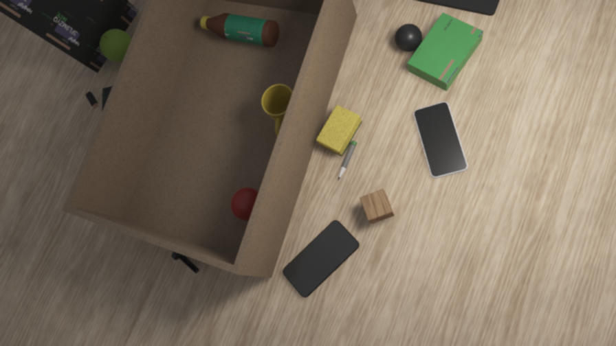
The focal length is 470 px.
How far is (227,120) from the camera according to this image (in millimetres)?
1070

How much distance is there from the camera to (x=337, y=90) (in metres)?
1.02

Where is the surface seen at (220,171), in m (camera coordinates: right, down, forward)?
(-0.194, -0.004, 1.044)

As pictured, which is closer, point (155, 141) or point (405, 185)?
point (405, 185)

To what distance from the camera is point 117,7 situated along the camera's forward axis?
1.17 m

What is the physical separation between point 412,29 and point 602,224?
1.643 feet

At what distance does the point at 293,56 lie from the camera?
41.85 inches

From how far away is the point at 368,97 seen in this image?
994 millimetres

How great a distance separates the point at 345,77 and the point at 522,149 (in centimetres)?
38.5

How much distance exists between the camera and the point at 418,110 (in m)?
0.95

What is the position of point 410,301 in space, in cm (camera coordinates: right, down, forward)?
(19.0, 24.0, 87.5)

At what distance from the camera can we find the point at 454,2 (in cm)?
98.1

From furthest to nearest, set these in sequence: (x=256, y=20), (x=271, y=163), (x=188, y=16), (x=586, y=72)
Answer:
(x=188, y=16) → (x=256, y=20) → (x=586, y=72) → (x=271, y=163)

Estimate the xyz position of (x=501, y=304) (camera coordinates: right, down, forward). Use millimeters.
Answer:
(343, 233, 833)

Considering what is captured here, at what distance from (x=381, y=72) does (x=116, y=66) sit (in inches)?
26.64

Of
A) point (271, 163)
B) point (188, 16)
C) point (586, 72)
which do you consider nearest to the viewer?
point (271, 163)

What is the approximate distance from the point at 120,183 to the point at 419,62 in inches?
27.18

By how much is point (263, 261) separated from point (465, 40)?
584 millimetres

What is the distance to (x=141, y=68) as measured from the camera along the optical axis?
1.02 meters

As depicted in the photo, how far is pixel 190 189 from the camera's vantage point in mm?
1052

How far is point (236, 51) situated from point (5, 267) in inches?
30.15

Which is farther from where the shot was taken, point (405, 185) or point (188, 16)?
point (188, 16)

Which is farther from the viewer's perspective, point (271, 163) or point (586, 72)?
point (586, 72)
